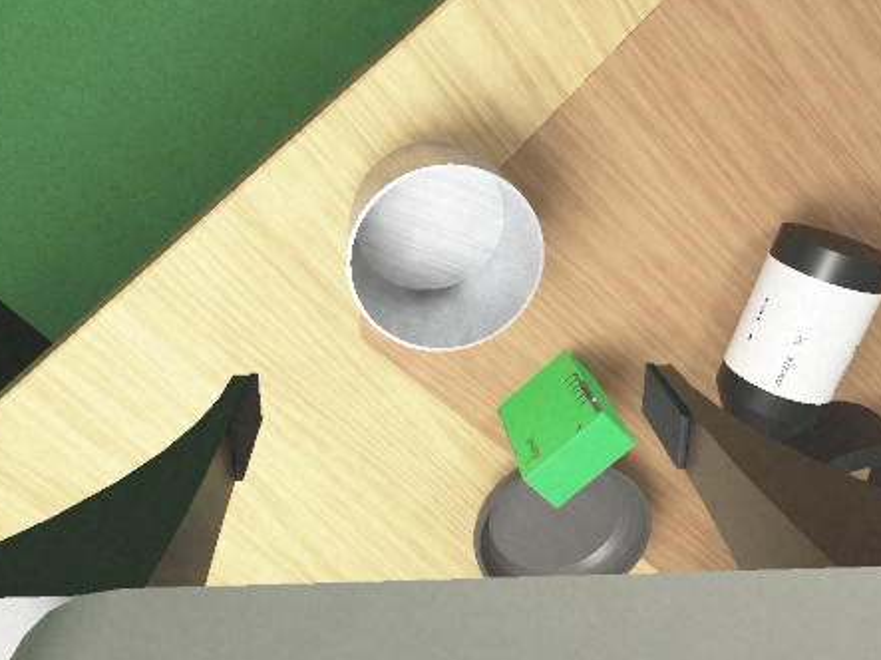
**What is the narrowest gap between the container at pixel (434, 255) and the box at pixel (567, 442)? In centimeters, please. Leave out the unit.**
6.6

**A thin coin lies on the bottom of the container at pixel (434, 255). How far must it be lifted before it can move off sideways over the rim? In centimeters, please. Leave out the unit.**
6.0

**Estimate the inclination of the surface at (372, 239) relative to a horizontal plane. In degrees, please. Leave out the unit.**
0

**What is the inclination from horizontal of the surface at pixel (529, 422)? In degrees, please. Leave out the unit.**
90

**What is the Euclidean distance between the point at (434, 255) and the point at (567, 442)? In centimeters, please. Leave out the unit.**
11.5

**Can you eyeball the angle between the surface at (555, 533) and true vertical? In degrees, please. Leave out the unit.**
90

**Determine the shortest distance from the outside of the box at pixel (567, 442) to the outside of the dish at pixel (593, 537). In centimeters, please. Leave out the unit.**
0.7

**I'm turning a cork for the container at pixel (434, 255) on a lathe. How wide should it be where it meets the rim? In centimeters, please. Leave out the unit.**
8.4

